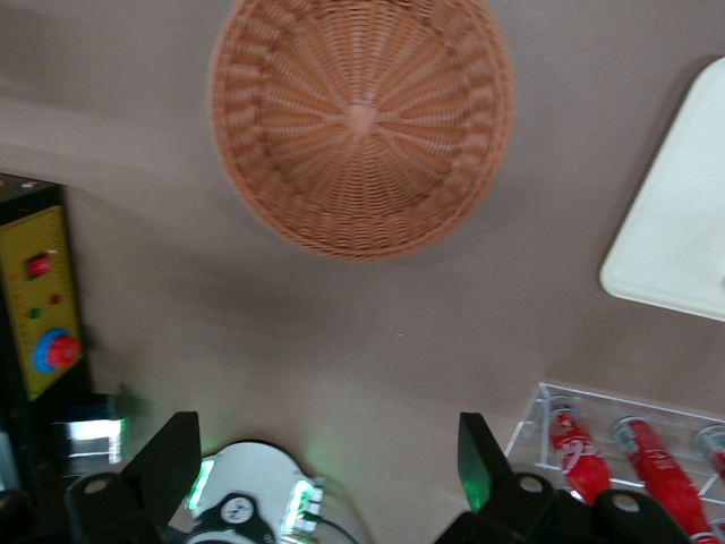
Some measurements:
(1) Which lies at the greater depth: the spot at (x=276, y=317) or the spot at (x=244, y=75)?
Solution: the spot at (x=276, y=317)
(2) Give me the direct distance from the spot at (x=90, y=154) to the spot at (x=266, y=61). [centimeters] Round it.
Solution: 25 cm
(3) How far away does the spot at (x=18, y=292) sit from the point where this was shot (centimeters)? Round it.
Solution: 49 cm
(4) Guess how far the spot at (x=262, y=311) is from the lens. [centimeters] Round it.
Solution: 59 cm
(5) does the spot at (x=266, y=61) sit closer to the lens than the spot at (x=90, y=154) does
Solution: yep
